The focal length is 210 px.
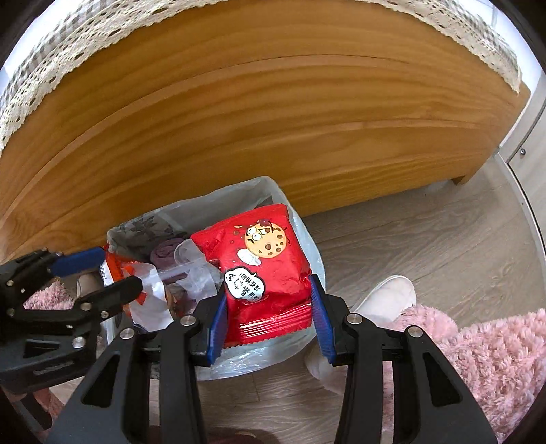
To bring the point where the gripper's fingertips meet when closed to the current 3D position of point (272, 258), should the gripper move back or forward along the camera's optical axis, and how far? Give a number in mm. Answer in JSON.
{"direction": "back", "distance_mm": 22}

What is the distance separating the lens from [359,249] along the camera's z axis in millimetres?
401

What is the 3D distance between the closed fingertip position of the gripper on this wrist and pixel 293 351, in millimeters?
100

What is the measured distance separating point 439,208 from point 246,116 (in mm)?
534

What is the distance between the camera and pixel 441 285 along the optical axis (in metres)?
0.349

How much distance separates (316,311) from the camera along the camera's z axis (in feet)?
0.309

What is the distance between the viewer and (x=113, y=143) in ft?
0.447

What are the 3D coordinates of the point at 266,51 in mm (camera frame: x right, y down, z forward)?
(-3, -121, 109)

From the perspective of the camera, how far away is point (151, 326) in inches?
7.34

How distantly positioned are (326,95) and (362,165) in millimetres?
139

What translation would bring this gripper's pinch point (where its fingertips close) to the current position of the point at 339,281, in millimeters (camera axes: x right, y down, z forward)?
(128, 69, 250)

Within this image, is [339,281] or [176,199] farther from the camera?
[339,281]

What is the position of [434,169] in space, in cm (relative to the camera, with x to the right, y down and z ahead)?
(33.5, -11.6, 32.5)

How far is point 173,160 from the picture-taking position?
0.181 meters

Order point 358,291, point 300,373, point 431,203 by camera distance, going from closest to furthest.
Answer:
point 300,373 < point 358,291 < point 431,203

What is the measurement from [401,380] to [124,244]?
0.343 metres

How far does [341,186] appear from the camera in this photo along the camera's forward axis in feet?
0.999

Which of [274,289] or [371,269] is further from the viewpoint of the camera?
[371,269]

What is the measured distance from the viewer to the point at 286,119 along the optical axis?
173 mm

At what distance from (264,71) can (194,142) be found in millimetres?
88

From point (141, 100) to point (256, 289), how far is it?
0.154 meters

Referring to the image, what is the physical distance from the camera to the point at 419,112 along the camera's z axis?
17.9 cm

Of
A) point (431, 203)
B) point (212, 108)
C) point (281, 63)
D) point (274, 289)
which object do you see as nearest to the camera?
point (274, 289)

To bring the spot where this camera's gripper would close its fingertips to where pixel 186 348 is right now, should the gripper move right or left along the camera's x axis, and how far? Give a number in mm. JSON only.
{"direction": "left", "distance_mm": 31}

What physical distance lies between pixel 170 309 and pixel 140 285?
107 mm

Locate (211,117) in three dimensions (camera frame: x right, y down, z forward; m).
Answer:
(-0.049, -0.089, 0.152)
